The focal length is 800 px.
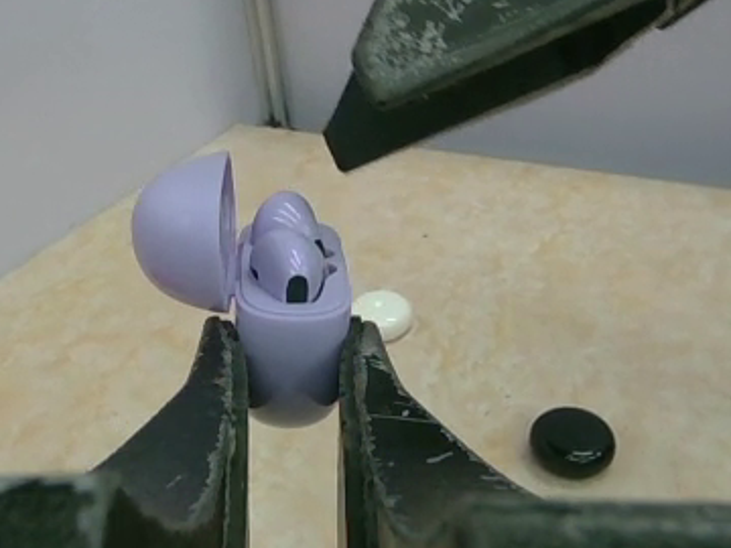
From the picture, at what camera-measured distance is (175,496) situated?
78 millimetres

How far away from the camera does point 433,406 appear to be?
54.0 cm

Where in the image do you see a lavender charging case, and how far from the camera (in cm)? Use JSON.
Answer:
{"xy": [293, 329], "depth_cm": 12.9}

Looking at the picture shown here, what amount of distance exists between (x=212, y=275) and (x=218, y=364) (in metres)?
0.01

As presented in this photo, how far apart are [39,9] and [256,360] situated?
696 mm

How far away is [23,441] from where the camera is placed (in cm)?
54.2

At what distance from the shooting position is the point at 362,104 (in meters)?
0.20

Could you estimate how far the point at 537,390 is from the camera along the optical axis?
1.790 feet

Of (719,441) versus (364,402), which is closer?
(364,402)

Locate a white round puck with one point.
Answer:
(380, 313)

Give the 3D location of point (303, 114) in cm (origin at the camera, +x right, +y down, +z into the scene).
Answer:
(-8.3, -21.0, 103.6)

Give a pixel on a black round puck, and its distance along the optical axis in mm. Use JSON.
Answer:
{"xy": [573, 445], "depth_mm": 477}

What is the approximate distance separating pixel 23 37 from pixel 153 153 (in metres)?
0.21

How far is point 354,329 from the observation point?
139 millimetres

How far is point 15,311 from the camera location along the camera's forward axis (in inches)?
26.85

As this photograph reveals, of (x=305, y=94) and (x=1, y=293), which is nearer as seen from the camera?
(x=1, y=293)

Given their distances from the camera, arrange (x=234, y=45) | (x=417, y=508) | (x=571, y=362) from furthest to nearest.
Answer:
(x=234, y=45)
(x=571, y=362)
(x=417, y=508)

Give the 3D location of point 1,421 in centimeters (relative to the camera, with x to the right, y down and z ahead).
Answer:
(-26.7, 10.8, 56.3)

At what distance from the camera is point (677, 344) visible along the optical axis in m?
0.57

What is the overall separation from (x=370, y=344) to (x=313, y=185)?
27.71 inches
